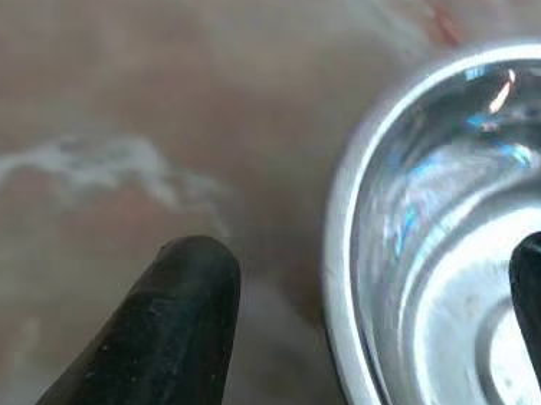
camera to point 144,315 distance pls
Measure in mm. 73mm
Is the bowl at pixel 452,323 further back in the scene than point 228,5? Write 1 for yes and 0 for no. 0
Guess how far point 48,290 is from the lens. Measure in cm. 14.5cm
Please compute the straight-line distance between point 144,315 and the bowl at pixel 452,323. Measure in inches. 3.9in
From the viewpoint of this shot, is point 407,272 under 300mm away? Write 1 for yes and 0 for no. 1
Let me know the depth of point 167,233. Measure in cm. 15.7cm
